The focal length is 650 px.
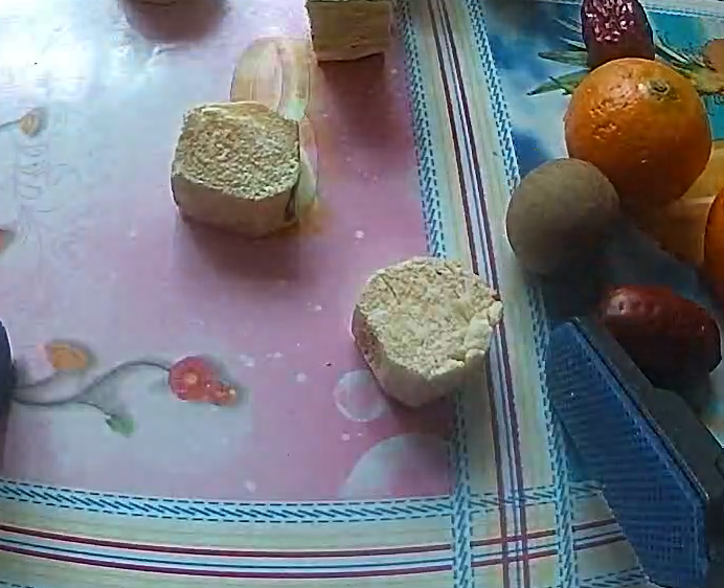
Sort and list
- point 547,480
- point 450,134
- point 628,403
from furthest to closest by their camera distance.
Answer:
point 450,134
point 547,480
point 628,403

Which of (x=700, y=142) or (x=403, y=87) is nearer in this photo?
(x=700, y=142)

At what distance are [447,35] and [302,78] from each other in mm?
40

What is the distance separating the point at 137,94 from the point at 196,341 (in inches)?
2.38

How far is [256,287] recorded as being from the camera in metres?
0.121

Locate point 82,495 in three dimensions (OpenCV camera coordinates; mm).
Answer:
(-47, 38, 103)

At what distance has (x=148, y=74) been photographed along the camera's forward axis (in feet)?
0.451

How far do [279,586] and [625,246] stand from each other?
9.7 centimetres

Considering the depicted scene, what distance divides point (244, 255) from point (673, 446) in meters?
0.084

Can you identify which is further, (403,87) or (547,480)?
(403,87)

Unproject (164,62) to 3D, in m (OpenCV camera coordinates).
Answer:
(-0.046, -0.054, 0.139)

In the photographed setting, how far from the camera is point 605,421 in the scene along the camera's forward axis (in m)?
0.099

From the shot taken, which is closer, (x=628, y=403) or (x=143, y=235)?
(x=628, y=403)

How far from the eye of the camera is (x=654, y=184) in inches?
4.85

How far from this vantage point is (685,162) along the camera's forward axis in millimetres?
121

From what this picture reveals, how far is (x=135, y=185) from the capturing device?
127 millimetres

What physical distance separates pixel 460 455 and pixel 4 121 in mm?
121

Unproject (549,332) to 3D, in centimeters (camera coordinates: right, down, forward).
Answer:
(3.7, 0.9, 12.5)

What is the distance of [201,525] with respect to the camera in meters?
0.104

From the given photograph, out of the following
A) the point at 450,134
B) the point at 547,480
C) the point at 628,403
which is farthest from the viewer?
the point at 450,134

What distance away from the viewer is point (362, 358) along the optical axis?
0.119 meters

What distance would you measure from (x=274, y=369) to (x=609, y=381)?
5.8 centimetres

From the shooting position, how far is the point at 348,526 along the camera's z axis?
0.107 metres
